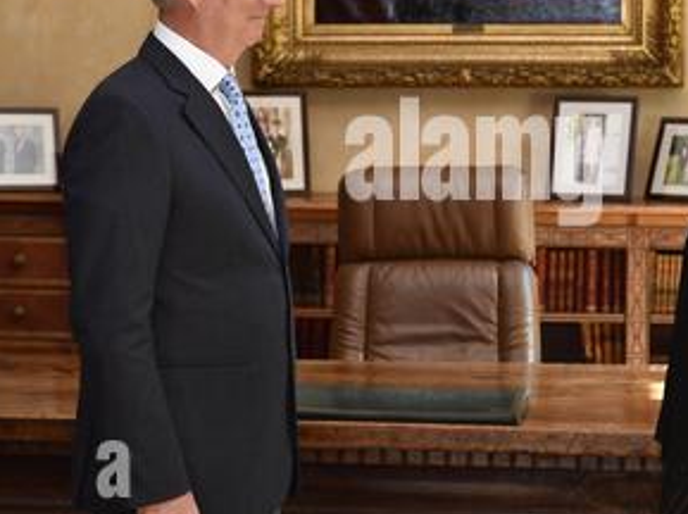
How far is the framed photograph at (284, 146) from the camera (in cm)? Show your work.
Endpoints: (280, 93), (286, 192)
True size: about 34.4 cm
Apparent size = sqrt((286 - 280)^2 + (192 - 93)^2) = 99 px
Focal length: about 1610 px
Depth = focal length * true size / apparent size = 1610 * 34.4 / 99 = 559.4 cm
